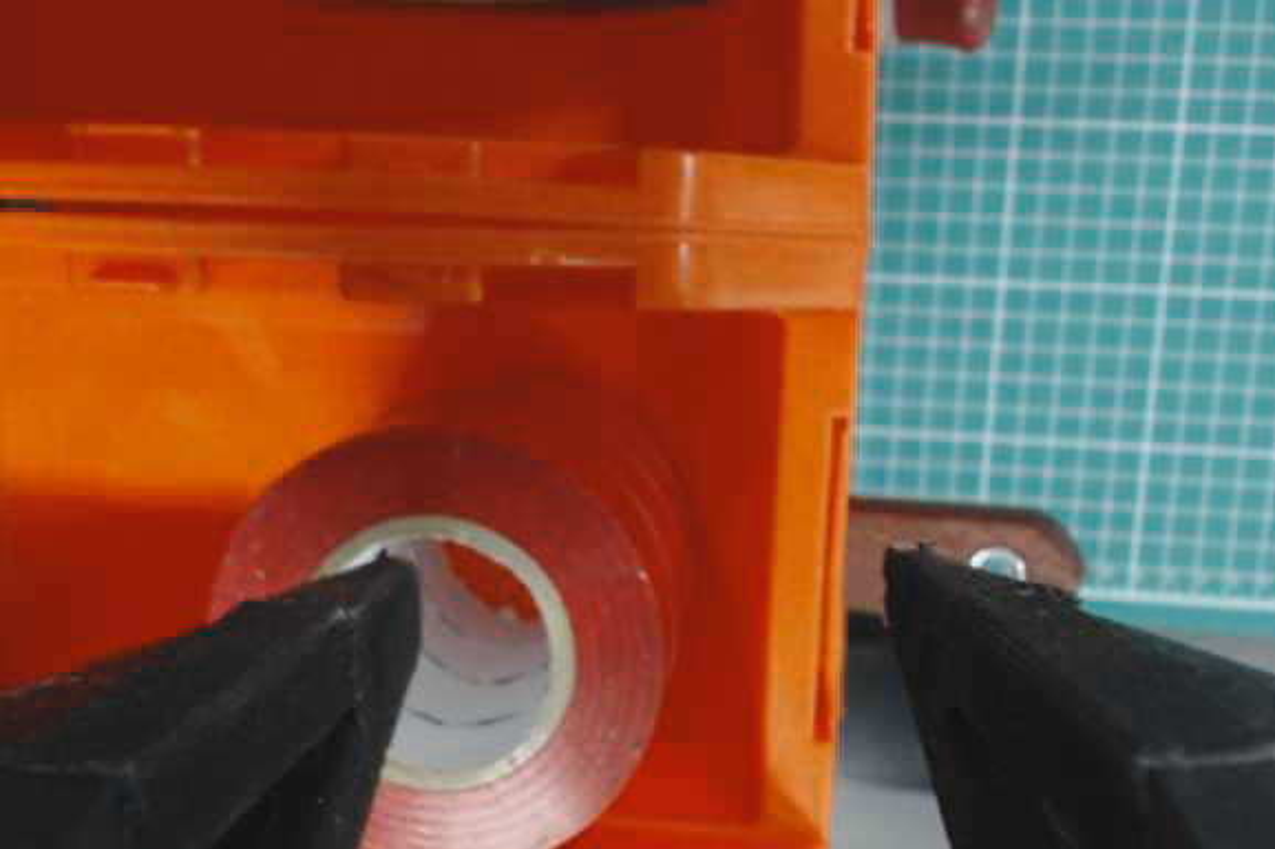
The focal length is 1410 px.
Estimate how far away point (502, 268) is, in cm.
17.9
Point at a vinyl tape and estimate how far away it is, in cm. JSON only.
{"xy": [522, 735], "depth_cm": 19.2}
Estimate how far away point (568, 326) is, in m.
0.239
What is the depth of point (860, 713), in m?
0.460
